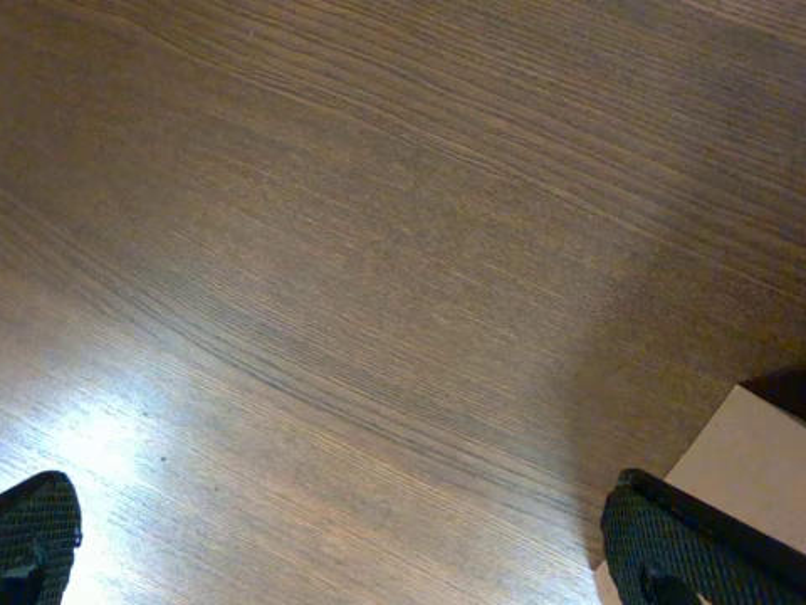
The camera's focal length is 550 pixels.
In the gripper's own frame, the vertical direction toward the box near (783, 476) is down.
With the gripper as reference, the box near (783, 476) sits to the right.
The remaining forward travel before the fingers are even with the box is 0.093 m.
